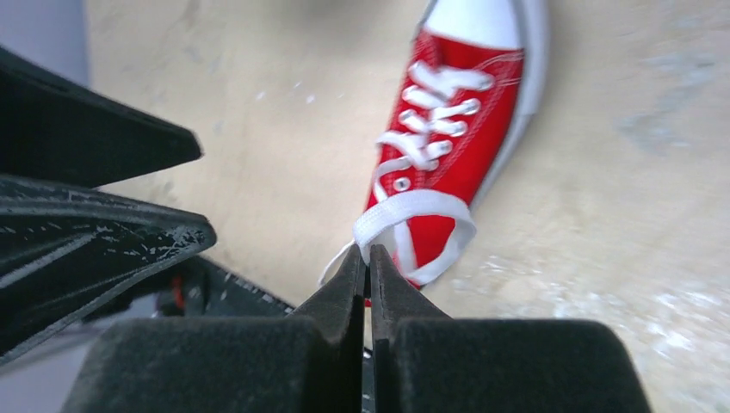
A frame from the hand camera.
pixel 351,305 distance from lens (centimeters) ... 8.6
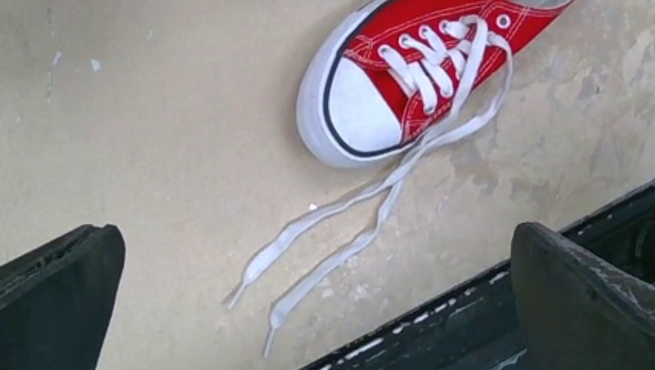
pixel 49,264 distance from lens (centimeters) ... 11.6
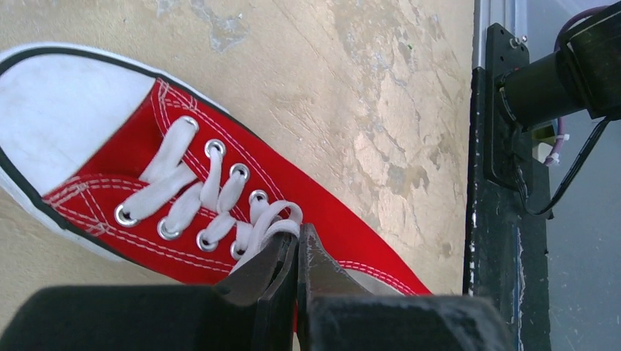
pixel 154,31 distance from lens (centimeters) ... 18.5
